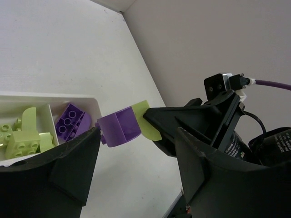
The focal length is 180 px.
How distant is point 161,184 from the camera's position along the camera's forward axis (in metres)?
0.495

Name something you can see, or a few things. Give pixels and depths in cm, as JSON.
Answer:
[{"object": "purple block", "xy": [119, 129], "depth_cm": 17.4}, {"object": "tray", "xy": [68, 97], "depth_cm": 30.8}, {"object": "purple brick", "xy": [70, 121], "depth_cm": 32.7}]

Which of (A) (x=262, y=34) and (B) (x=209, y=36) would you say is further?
(B) (x=209, y=36)

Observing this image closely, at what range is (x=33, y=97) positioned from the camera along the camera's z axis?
0.865 feet

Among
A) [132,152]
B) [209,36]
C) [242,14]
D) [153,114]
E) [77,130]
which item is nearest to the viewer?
[153,114]

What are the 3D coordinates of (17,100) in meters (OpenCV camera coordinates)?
(-0.188, -0.016, 0.255)

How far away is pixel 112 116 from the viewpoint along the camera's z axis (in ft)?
0.567

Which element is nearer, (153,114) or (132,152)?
(153,114)

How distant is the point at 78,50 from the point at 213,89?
35.5 cm

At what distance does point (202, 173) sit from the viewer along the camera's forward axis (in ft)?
0.264

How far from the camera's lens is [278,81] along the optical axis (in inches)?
20.72

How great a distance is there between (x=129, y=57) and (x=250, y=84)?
0.462 metres

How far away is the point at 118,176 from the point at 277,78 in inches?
20.98

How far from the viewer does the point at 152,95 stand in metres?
0.658

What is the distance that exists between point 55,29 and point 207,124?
1.396ft

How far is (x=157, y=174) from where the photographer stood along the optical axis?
0.501 meters

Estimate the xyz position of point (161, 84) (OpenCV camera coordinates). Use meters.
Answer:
(0.063, -0.113, 0.746)

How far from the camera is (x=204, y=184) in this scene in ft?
0.261
